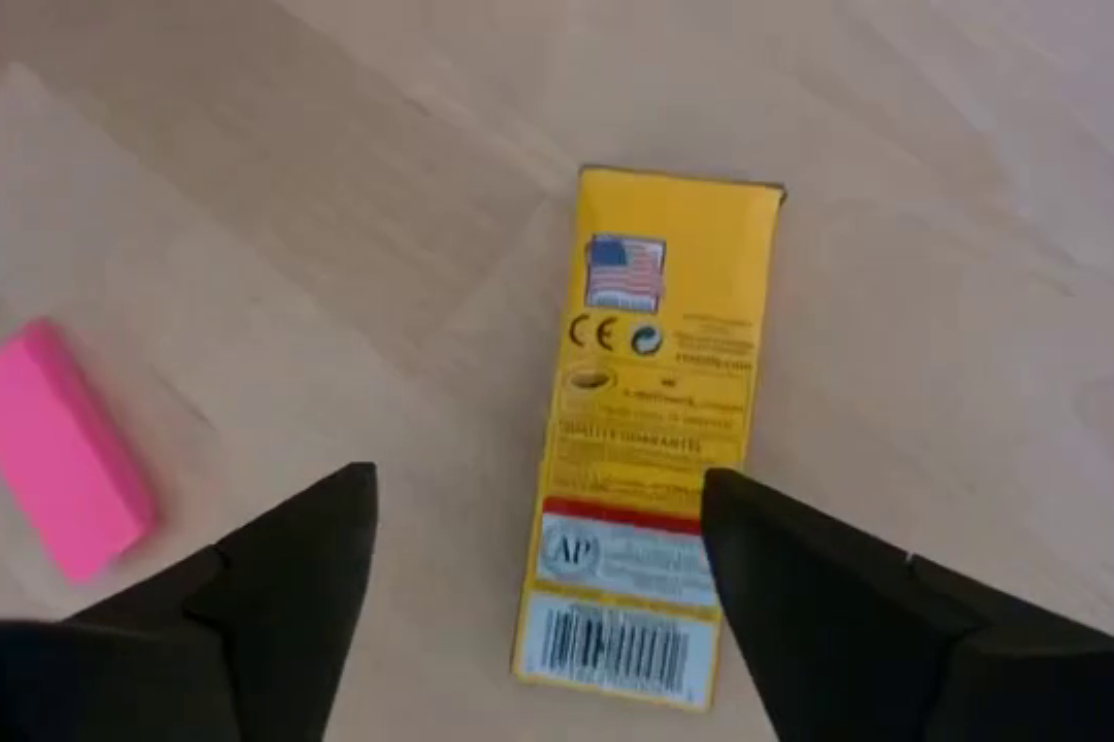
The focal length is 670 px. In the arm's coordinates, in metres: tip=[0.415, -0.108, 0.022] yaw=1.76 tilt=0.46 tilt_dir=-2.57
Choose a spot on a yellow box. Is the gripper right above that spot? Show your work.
Yellow box: pixel (648, 421)
Going straight down, the gripper lands at: (545, 486)
Error right in the image ≈ 0.020 m
Error up in the image ≈ 0.012 m
Image right, in the arm's axes = (cos(yaw), sin(yaw)) = (cos(1.76), sin(1.76)) = (-0.188, 0.982)
Image up, in the arm's axes = (-sin(yaw), cos(yaw)) = (-0.982, -0.188)
Move = error right × image right + error up × image up = 0.020 × (-0.188, 0.982) + 0.012 × (-0.982, -0.188) = (-0.016, 0.017) m
Target = tip + move = (0.415, -0.108) + (-0.016, 0.017) = (0.399, -0.091) m
Length of the move = √((-0.016)² + 0.017²) = 0.023 m
Lined up (within 0.02 m)? 0.023 ≥ 0.02, so no
